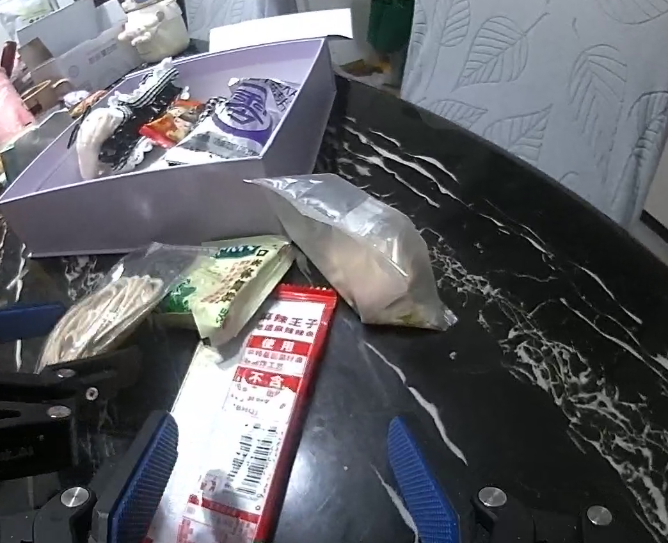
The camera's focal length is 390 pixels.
Which one is closer to the lens, point (524, 89) or point (81, 337), in this image?
[a] point (524, 89) [b] point (81, 337)
b

Depth estimate for point (47, 225), please.
[a] 51.8cm [b] 21.6cm [c] 14.0cm [d] 33.5cm
b

In this image, which is closer: point (205, 322) or point (47, 280)?
[a] point (205, 322) [b] point (47, 280)
a

distance camera point (249, 303)
[a] 16.9cm [b] 28.5cm [c] 47.9cm [d] 80.7cm
a

Is point (373, 449) at less than 9cm from the camera?
[a] No [b] Yes
a

